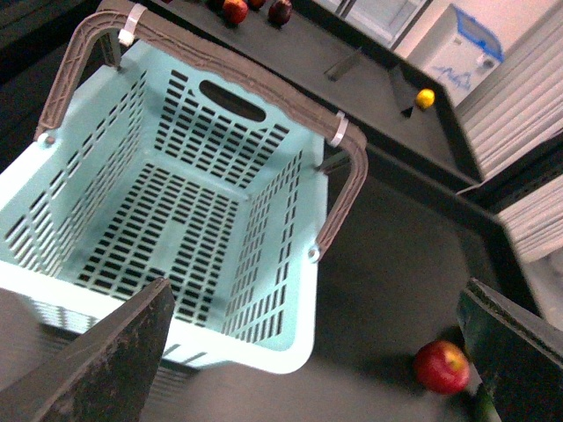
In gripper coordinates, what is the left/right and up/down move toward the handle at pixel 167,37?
Left 0.101 meters, up 0.053 meters.
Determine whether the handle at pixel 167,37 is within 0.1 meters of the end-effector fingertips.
Nope.
